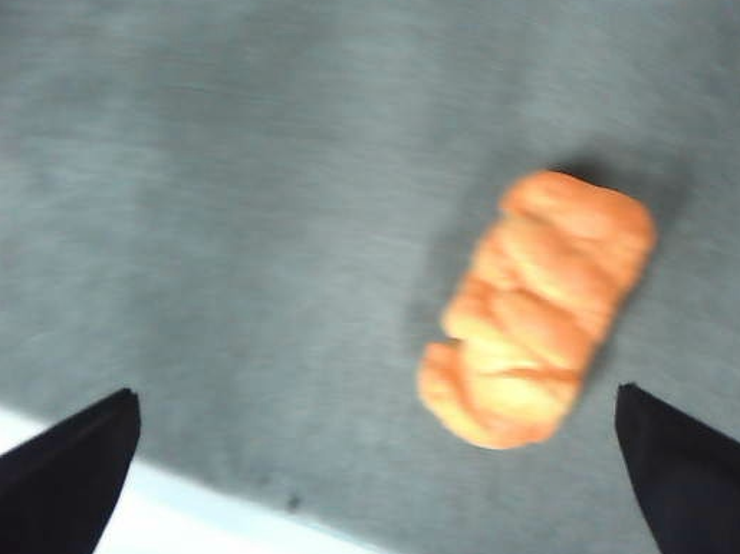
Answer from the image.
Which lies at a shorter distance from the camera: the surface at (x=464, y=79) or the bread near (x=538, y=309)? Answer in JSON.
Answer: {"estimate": "bread near (x=538, y=309)"}
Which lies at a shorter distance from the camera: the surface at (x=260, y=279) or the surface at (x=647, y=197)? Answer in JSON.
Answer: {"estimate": "surface at (x=647, y=197)"}
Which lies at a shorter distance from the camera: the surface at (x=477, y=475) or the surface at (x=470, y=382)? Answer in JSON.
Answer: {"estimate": "surface at (x=470, y=382)"}
